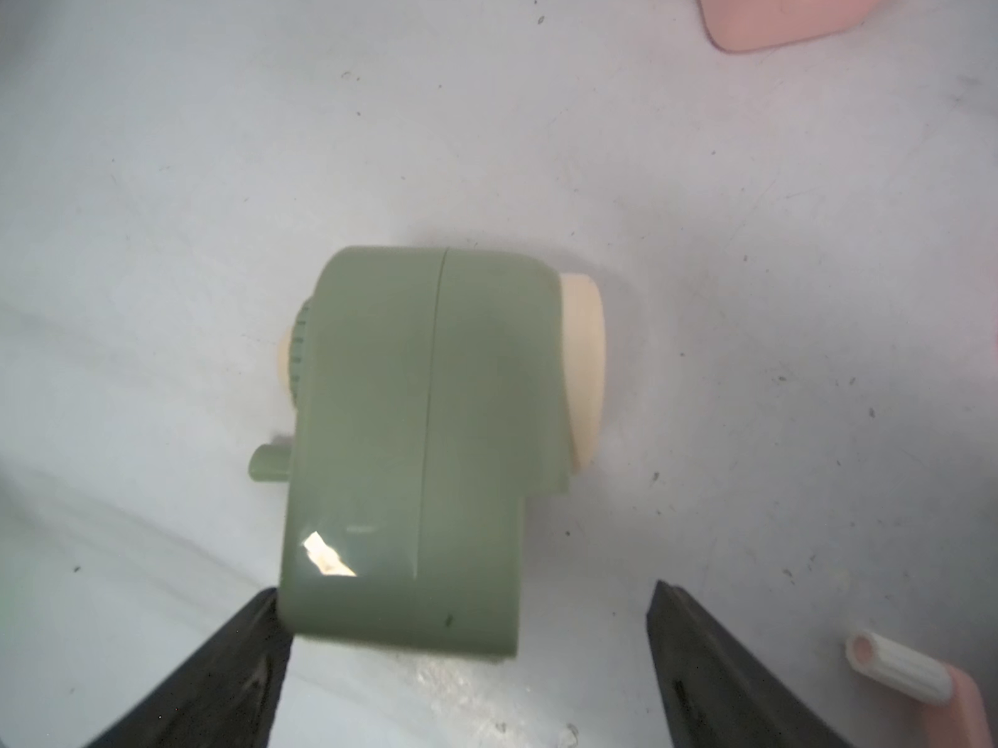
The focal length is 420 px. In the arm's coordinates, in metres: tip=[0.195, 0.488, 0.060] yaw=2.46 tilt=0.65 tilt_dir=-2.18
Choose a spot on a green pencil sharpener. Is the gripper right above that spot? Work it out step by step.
Green pencil sharpener: pixel (425, 419)
Where the gripper would land: (472, 611)
Offset right in the picture ≈ -0.008 m
Offset up in the picture ≈ 0.039 m
Picture right, in the arm's axes = (cos(yaw), sin(yaw)) = (cos(2.46), sin(2.46)) = (-0.777, 0.630)
Picture up, in the arm's axes = (-sin(yaw), cos(yaw)) = (-0.630, -0.777)
Move = offset right * picture right + offset up * picture up = -0.008 * (-0.777, 0.630) + 0.039 * (-0.630, -0.777) = (-0.018, -0.035) m
New position = tip + move = (0.195, 0.488) + (-0.018, -0.035) = (0.177, 0.453) m
Distance to move = sqrt((-0.018)^2 + (-0.035)^2) = 0.039 m
Lined up (within 0.02 m)? 0.039 >= 0.02, so no
